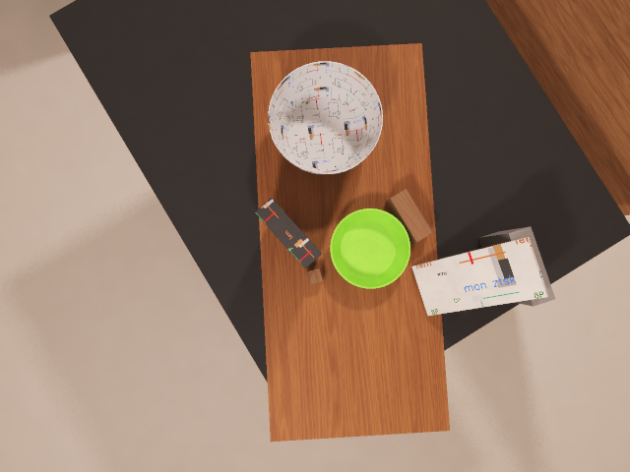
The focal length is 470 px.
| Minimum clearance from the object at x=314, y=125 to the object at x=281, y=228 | 6.9 cm |
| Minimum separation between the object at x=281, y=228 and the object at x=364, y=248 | 1.8 cm |
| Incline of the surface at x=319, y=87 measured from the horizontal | 70° |
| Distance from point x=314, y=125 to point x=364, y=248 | 22.8 cm |
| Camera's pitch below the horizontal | 87° |
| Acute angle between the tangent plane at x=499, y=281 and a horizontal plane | 45° |
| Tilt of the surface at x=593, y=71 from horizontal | 90° |
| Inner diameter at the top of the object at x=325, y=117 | 17.4 cm |
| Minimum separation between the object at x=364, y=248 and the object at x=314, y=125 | 6.8 cm |
